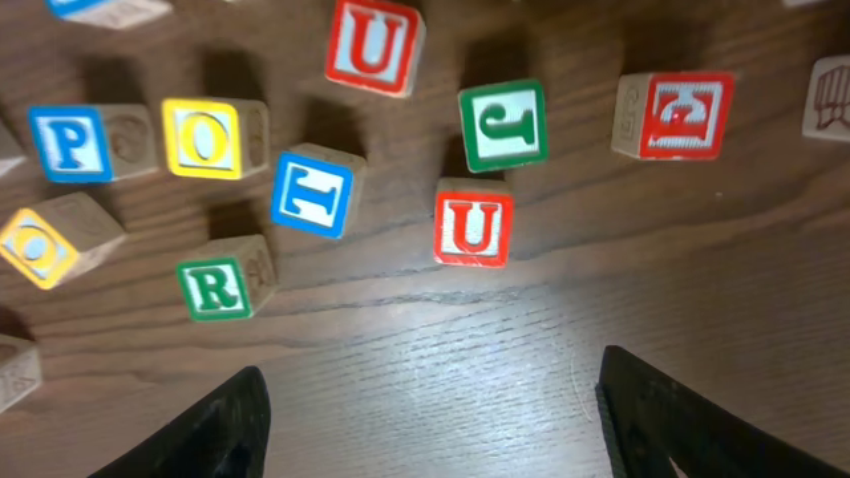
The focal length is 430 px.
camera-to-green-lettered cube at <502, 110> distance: 0.158 m
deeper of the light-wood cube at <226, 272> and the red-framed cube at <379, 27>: The light-wood cube
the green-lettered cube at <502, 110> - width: 0.030 m
